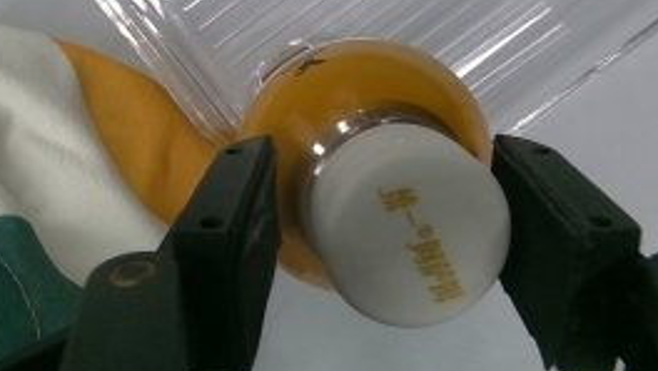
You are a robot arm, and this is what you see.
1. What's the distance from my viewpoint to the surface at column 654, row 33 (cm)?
Approximately 25.4 cm
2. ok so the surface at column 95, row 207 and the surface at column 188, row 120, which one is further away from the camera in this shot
The surface at column 188, row 120
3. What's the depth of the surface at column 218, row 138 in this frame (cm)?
Approximately 20.7 cm
